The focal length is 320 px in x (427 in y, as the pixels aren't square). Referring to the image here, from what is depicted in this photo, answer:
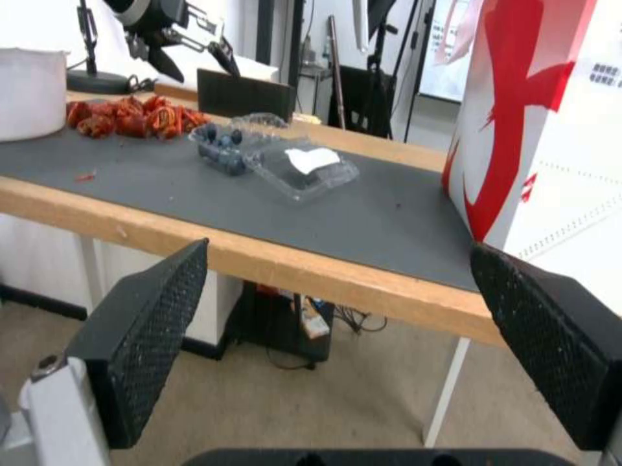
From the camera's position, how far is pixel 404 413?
4.000ft

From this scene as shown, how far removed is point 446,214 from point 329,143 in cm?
34.8

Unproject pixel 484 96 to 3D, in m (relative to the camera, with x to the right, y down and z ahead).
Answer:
(0.199, -0.123, 0.364)

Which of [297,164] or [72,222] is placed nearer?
[72,222]

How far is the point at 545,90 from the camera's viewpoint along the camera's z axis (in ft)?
0.879

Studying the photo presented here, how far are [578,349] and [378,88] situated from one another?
198.8cm

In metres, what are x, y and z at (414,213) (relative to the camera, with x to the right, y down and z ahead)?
(0.142, -0.025, 0.438)

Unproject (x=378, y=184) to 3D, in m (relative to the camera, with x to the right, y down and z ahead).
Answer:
(0.108, -0.064, 0.521)

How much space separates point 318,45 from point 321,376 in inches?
85.38

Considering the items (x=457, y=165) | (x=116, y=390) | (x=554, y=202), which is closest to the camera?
(x=116, y=390)

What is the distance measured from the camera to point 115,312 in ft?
0.277

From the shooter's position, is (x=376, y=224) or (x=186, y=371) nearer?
(x=376, y=224)

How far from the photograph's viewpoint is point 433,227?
0.407m

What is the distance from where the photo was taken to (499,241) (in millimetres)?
311

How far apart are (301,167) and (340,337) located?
1.129 meters

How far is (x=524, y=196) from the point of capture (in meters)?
0.286

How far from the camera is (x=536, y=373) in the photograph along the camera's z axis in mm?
87

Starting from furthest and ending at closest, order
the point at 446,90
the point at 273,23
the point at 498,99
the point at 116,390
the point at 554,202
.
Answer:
the point at 446,90
the point at 273,23
the point at 498,99
the point at 554,202
the point at 116,390

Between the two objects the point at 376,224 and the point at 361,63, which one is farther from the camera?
the point at 361,63

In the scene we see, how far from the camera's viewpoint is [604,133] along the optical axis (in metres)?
0.260

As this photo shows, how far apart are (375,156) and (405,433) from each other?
0.838 meters

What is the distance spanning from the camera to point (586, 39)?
0.245 m

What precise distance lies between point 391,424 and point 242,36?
1145 millimetres
